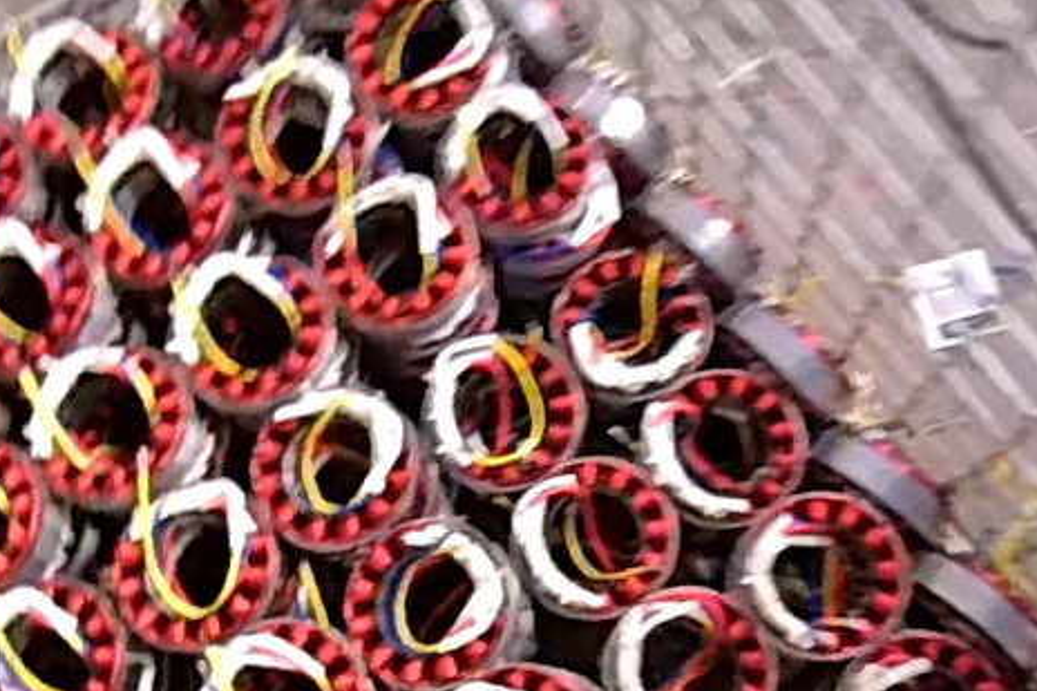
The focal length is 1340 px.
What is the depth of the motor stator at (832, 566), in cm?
72.2
